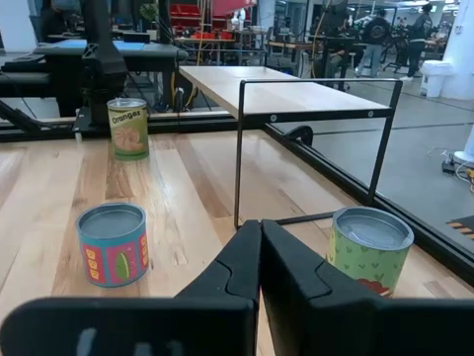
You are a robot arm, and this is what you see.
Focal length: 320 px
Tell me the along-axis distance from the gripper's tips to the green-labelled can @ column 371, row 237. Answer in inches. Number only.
5
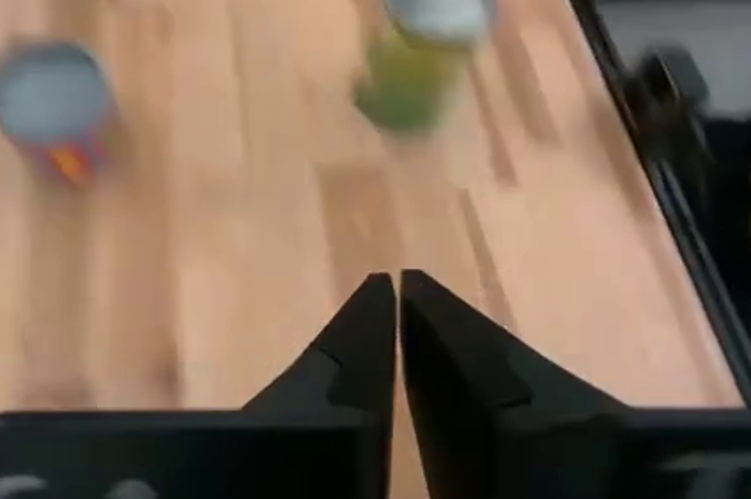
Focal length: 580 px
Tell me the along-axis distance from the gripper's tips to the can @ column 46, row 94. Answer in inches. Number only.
8
